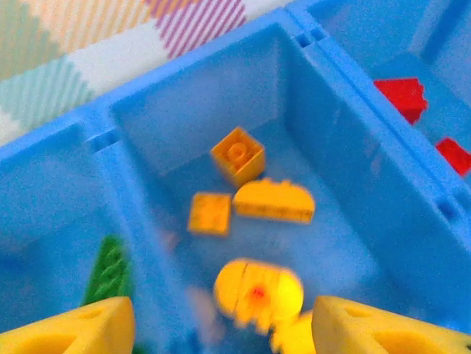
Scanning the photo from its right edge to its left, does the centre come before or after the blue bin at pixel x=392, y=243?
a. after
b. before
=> a. after
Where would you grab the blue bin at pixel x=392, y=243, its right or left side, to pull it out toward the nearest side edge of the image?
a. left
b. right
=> b. right
